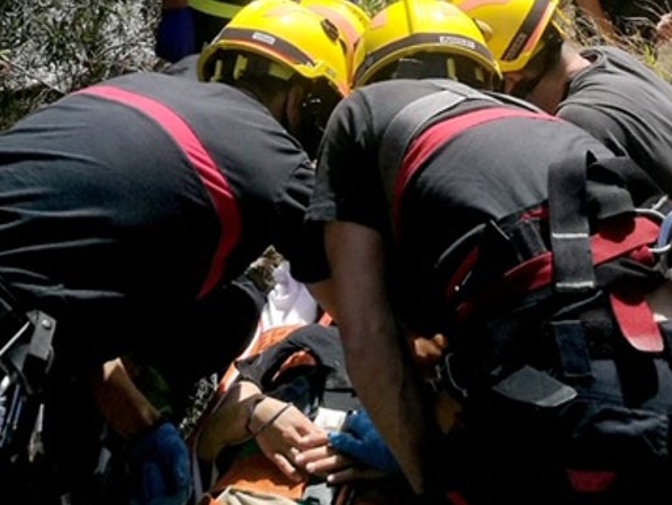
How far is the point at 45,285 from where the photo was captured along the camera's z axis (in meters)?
2.89

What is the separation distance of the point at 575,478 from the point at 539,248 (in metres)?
0.42

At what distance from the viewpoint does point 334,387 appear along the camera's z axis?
3.53 m

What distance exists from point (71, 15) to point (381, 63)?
2002mm

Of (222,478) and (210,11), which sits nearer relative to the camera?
(222,478)

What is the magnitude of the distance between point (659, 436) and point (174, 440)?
143cm

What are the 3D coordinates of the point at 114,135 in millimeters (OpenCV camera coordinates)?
(-472, -249, 2961)

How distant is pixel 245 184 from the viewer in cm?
303

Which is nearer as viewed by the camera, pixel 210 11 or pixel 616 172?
pixel 616 172

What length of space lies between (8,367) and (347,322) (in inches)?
27.4

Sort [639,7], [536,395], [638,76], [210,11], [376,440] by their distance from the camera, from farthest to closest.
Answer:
1. [639,7]
2. [210,11]
3. [638,76]
4. [376,440]
5. [536,395]

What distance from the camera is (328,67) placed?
372 centimetres

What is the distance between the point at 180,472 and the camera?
342 cm

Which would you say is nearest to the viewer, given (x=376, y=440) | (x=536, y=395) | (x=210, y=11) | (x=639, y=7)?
(x=536, y=395)

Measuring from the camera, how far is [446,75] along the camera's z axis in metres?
3.56

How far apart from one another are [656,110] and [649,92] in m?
0.10

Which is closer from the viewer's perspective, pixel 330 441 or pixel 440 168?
pixel 440 168

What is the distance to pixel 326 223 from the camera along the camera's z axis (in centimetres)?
289

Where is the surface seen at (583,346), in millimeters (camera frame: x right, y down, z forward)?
(442, 168, 2469)

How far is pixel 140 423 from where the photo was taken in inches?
140

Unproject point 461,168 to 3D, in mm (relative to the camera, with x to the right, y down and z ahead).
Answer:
(241, -160, 2648)

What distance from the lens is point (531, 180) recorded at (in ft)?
8.57

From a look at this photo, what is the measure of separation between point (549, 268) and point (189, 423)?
6.43 ft
